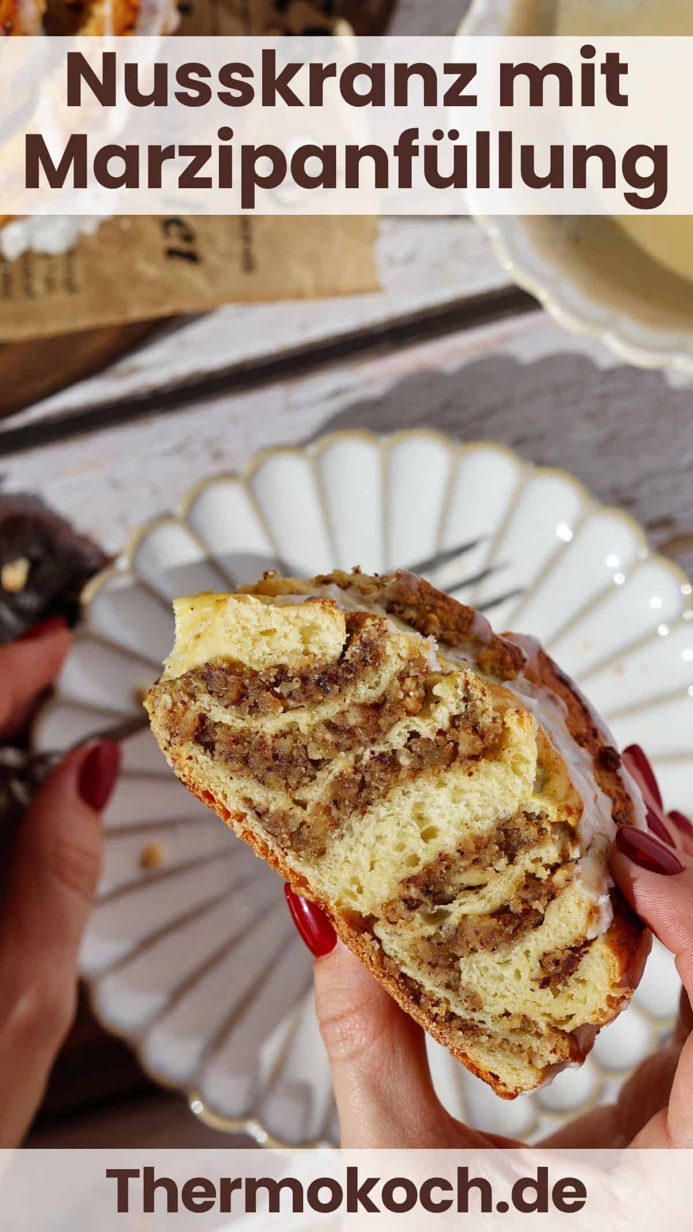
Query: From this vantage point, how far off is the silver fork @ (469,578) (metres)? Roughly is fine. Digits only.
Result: 0.40
